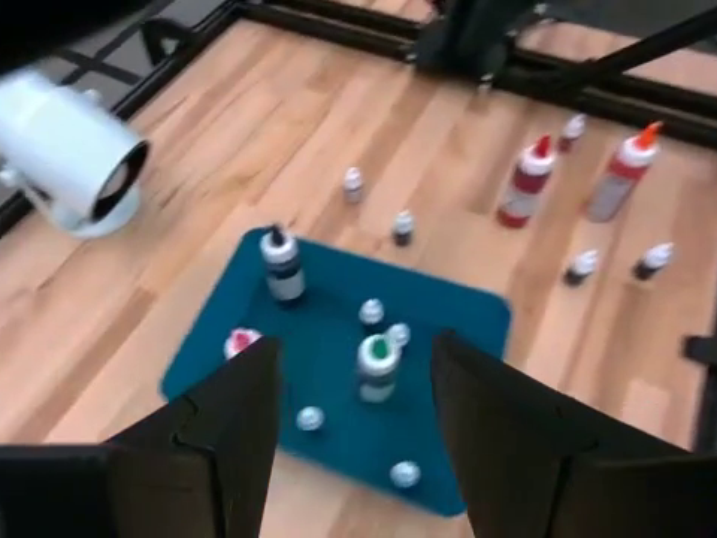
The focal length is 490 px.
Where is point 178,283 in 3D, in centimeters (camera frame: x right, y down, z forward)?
(-19.6, 1.5, 50.9)

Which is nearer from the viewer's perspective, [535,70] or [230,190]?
[230,190]

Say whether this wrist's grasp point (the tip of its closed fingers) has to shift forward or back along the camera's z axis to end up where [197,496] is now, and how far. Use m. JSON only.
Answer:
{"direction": "back", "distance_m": 0.056}

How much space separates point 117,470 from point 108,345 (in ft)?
1.630

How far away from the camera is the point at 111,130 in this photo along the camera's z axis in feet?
1.505

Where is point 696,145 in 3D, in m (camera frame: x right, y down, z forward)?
(0.411, -0.150, 0.626)

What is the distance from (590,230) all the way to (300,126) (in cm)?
37.3

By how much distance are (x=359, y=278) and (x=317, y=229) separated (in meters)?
0.108

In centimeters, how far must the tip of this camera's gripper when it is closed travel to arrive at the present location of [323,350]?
36.8

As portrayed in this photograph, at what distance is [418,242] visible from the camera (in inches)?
21.37

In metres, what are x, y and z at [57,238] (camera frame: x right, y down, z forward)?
(-0.354, -0.036, 0.537)

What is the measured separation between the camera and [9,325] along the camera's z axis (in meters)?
0.477

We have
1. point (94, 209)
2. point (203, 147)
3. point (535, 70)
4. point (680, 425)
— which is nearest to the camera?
point (680, 425)

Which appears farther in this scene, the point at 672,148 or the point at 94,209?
the point at 672,148

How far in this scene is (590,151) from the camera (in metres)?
0.618

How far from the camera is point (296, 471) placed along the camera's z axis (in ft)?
1.351

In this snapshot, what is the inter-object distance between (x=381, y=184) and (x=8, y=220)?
0.451 metres

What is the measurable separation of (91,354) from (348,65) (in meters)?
0.523

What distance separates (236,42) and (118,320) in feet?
1.591

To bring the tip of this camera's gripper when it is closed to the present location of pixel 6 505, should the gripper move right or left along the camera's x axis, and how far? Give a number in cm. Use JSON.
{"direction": "left", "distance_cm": 2.6}

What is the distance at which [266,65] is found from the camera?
71.1 cm

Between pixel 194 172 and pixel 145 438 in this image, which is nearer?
pixel 145 438

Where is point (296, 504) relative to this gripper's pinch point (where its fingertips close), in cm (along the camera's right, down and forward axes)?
(-5.3, 17.7, 28.8)

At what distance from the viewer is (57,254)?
0.525m

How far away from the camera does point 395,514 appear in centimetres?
39.7

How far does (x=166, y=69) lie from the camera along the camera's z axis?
68.7 cm

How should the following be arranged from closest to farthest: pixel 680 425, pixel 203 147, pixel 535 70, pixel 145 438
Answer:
pixel 145 438, pixel 680 425, pixel 203 147, pixel 535 70
